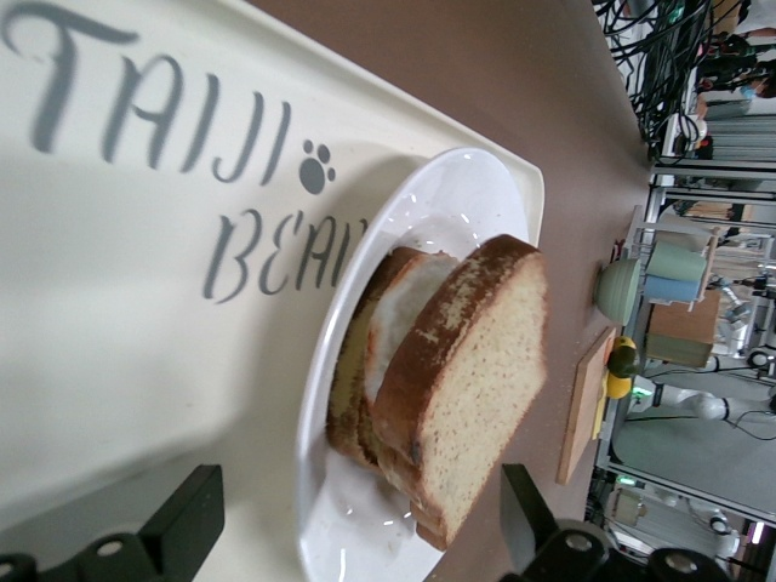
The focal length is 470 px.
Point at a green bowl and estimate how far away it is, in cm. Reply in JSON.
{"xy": [618, 279], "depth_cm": 78.5}
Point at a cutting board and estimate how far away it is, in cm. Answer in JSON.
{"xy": [586, 415], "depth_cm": 90.8}
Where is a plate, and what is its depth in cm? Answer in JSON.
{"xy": [458, 200], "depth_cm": 24.0}
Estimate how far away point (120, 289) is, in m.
0.12
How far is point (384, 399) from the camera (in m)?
0.16
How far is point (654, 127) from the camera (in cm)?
106.5
